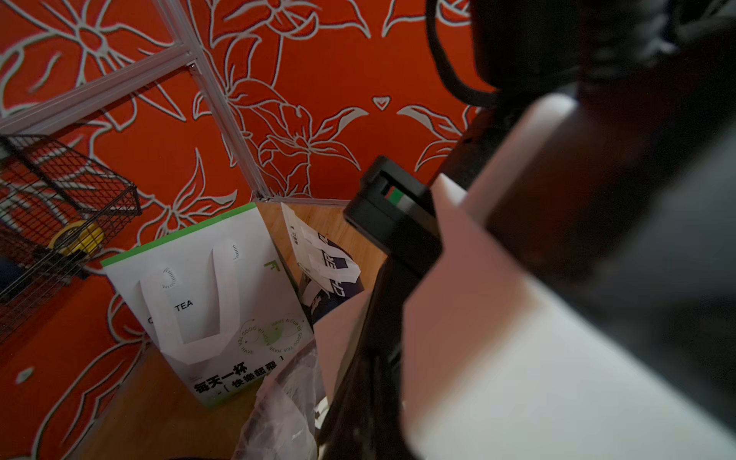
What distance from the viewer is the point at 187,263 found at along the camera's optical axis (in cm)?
35.8

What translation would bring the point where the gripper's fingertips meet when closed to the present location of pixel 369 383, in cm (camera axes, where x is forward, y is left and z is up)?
(-1.7, 0.1, 0.5)

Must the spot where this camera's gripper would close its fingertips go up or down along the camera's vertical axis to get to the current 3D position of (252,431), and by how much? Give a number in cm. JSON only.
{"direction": "down", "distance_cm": 9.9}

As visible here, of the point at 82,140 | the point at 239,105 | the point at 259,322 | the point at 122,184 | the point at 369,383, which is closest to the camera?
the point at 369,383

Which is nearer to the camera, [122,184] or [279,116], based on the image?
[122,184]

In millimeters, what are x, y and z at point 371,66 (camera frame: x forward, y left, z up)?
(569, 3, 322)

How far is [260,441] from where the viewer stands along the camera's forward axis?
0.647 feet

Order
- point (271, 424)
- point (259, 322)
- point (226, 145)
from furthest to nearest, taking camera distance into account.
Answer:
1. point (226, 145)
2. point (259, 322)
3. point (271, 424)

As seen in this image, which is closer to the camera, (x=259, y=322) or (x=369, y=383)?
(x=369, y=383)

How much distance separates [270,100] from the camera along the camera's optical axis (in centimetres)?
66.7

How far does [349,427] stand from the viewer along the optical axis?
0.208ft

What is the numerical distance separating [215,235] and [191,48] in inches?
19.59

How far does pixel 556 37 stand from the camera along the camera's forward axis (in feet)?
0.296

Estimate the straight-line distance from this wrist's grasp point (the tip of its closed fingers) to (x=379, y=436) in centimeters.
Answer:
3.4

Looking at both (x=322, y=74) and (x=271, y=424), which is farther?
(x=322, y=74)

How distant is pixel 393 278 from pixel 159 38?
2.450 ft

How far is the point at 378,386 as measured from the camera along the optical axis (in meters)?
0.077

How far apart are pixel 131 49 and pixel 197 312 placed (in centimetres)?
49.8

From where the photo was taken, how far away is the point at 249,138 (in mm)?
760

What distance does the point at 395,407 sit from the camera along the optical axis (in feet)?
0.228

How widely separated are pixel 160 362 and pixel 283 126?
0.575 m

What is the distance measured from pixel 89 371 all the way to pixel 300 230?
1.544 feet

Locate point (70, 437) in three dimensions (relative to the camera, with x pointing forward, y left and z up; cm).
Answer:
(44.1, 51.6, -34.4)

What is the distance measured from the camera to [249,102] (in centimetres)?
68.2

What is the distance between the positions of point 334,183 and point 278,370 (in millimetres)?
640

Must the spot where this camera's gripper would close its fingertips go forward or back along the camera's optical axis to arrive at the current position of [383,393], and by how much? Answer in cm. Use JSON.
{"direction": "back", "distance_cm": 2.1}

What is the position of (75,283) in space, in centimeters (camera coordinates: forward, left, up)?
(43.8, 50.6, -9.7)
